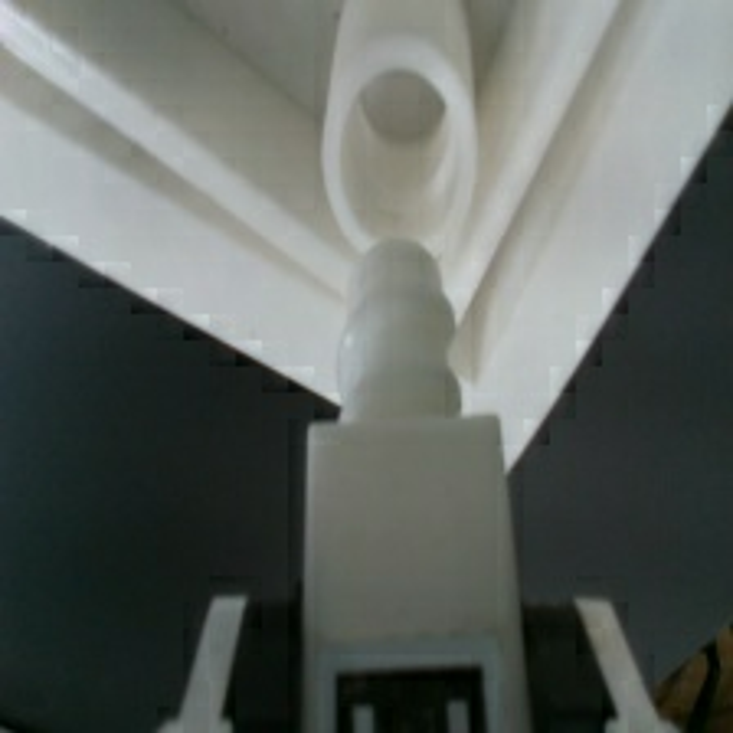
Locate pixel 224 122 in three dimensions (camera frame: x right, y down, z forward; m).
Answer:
(-0.034, -0.031, 0.120)

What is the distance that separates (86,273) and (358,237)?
10.2 centimetres

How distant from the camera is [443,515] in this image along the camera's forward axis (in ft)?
0.23

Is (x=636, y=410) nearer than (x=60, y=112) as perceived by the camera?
No

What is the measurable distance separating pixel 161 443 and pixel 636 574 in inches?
7.90

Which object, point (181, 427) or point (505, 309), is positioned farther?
point (181, 427)

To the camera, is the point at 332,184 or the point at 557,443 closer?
the point at 332,184

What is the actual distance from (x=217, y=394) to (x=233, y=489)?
0.03 m

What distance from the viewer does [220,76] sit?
0.12 meters

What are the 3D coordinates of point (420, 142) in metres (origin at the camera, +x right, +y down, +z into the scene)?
(0.013, -0.032, 0.136)

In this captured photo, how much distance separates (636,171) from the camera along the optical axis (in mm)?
108

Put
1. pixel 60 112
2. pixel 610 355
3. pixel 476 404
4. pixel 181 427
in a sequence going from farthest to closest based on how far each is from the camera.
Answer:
pixel 181 427
pixel 610 355
pixel 476 404
pixel 60 112

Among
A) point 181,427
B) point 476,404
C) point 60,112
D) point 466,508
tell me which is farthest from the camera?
point 181,427

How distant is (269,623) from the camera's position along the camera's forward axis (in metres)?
0.08

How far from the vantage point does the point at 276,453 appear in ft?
0.66

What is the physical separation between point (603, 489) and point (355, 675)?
163mm

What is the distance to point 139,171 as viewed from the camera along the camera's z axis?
117mm

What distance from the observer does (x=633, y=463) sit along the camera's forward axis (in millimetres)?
194

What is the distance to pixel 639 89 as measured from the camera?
10.1 cm

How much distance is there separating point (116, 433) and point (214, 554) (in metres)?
0.06

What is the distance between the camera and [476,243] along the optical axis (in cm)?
12.1

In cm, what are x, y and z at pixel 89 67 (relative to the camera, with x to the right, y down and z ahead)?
(-5.8, -3.4, 10.6)

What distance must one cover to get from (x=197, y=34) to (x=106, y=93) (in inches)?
1.06
